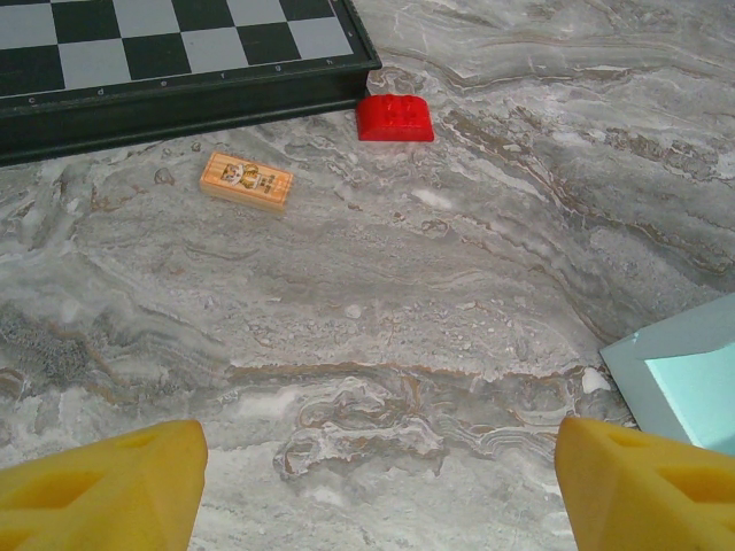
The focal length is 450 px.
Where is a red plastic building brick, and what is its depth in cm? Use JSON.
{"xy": [388, 117], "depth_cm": 35.9}
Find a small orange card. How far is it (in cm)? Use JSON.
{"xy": [233, 178], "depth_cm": 31.8}
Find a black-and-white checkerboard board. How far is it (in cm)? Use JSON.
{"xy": [64, 48], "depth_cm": 30.3}
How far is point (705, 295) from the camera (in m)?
0.369
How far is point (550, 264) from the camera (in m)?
0.354
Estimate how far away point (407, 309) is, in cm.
31.8
